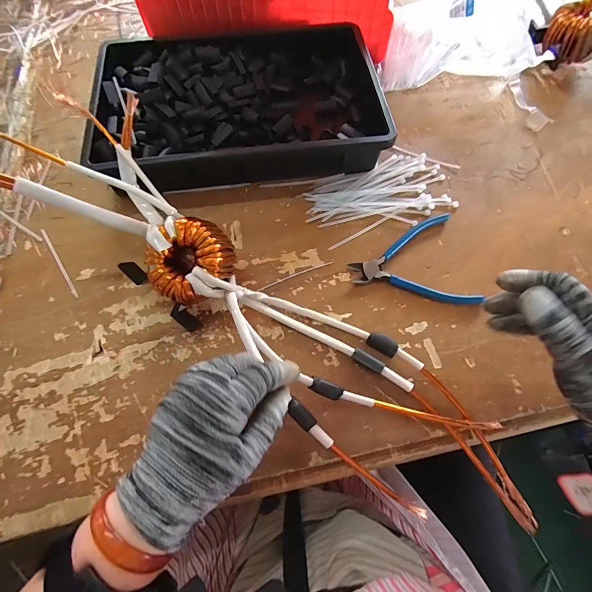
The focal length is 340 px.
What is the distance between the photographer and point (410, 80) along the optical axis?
1.756ft

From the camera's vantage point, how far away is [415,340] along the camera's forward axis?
369 millimetres

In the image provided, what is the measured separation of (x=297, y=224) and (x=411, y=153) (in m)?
0.199

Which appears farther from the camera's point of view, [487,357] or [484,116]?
[484,116]

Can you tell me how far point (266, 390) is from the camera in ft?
0.799

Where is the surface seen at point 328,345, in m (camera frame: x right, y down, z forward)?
(0.035, 0.053, 0.363)

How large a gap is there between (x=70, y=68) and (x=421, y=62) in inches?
22.30

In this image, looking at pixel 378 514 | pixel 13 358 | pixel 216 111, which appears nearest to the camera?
pixel 13 358

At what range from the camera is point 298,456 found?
0.323m

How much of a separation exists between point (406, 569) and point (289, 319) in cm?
27.1

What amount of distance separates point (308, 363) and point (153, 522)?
7.54 inches

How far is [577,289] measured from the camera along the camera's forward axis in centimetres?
26.2

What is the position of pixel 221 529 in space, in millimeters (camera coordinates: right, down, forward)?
(-91, 286, 420)

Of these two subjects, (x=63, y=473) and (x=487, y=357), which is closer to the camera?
(x=63, y=473)

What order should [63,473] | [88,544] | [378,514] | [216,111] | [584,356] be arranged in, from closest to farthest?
[88,544], [584,356], [63,473], [378,514], [216,111]

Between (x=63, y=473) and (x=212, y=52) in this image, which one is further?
(x=212, y=52)

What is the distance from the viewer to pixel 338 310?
38.4cm

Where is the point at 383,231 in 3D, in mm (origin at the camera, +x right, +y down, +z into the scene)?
(108, -81, 426)

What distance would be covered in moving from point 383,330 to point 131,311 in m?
0.278

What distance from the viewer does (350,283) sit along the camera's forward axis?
39.6cm

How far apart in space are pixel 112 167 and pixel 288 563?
1.515 feet

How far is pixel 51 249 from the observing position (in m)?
0.415

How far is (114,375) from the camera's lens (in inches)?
13.86
